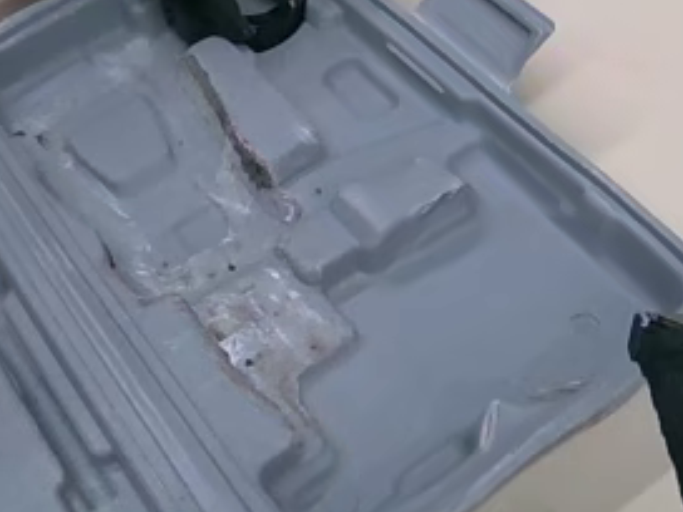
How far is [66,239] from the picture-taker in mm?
265

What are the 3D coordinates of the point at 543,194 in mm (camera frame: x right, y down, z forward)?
(51, -16, 265)

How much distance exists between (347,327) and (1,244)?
0.095m

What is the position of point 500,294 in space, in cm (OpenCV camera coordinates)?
(3.9, 1.0, 25.3)

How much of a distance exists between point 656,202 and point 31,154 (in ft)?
0.576

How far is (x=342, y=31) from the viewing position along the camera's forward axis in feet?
0.992

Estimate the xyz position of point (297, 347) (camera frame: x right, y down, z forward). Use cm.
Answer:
(-1.1, 2.3, 24.8)

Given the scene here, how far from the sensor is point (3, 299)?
25.3 cm

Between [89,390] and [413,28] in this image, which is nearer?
[89,390]

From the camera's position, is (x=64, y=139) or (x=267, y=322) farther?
(x=64, y=139)

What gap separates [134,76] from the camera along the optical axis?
30.2cm

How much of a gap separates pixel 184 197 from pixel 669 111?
137mm

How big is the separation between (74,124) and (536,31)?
13.6cm

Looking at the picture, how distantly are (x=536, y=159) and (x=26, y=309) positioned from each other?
13.9cm

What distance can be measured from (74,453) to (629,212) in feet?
0.484

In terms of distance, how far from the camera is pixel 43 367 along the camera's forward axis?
9.40 inches

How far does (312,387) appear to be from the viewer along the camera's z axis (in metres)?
0.242

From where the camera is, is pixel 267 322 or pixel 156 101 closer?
pixel 267 322

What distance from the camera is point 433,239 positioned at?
0.263 metres

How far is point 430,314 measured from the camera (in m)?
0.251

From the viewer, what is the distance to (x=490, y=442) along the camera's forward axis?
227mm
